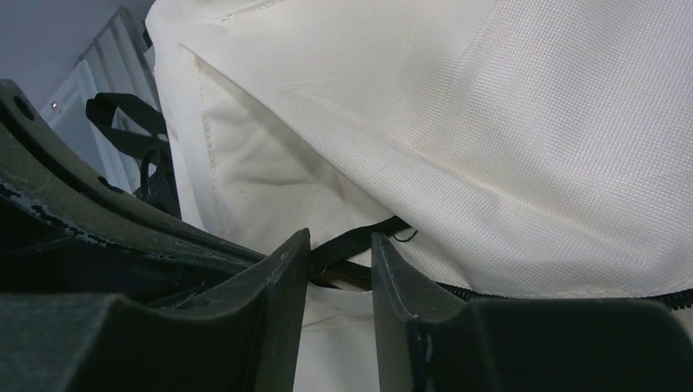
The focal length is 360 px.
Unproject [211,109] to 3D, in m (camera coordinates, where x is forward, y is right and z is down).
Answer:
(0.195, -0.078, -0.047)

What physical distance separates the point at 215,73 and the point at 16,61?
0.33 meters

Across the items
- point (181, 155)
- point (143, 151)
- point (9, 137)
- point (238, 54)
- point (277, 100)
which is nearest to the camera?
point (9, 137)

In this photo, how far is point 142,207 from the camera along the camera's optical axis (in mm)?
131

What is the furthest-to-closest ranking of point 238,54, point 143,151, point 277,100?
point 143,151
point 238,54
point 277,100

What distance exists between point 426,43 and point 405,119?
3.4 cm

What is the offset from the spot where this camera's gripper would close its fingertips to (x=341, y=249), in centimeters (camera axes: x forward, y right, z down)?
(0.4, 0.1, 0.5)

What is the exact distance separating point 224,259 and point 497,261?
0.10 m

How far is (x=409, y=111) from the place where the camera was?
152mm

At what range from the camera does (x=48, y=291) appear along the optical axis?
0.348 ft

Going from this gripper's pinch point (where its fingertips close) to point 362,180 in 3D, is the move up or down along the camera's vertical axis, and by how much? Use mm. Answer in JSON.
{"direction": "up", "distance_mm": 24}

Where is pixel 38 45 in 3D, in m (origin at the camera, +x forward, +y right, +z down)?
(0.366, -0.328, -0.155)

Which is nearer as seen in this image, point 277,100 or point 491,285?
point 491,285

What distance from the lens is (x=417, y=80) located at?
15.1cm

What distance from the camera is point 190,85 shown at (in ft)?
0.66

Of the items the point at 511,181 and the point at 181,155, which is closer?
the point at 511,181

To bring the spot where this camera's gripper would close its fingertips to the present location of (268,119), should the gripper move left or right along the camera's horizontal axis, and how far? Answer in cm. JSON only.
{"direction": "left", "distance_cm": 3.8}

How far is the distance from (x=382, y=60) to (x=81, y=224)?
13.3cm

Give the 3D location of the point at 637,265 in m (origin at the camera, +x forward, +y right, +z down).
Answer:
(0.109, 0.089, 0.022)

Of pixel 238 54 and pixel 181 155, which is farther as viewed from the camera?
pixel 181 155

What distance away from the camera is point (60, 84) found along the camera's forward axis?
41.2cm

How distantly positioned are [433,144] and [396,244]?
0.04 m

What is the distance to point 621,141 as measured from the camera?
4.48 inches

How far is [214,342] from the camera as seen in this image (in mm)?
48

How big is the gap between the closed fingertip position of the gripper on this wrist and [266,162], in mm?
64

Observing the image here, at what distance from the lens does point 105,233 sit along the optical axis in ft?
0.34

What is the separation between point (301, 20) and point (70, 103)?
357 millimetres
